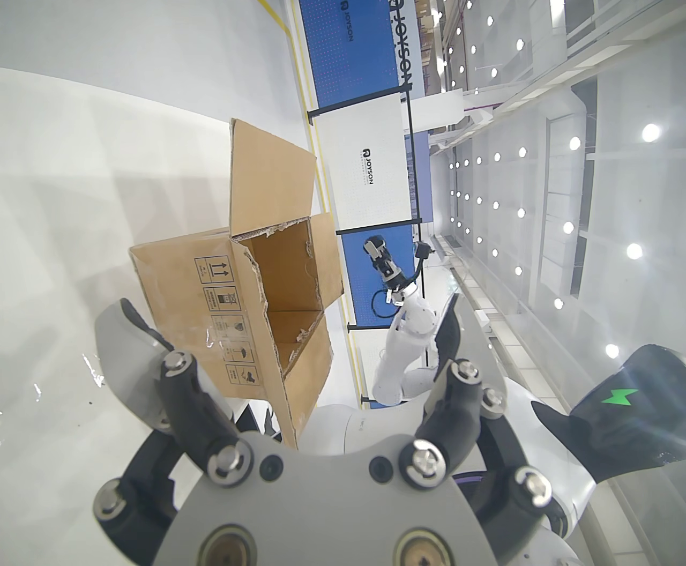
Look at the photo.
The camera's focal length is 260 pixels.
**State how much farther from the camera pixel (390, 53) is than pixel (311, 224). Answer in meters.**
1.92 m

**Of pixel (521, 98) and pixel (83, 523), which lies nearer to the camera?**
Pixel (83, 523)

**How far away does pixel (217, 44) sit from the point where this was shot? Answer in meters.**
1.47 m

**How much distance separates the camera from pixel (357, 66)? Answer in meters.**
2.60 m

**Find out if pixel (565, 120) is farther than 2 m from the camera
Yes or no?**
Yes

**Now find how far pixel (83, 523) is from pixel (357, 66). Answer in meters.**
3.55 m

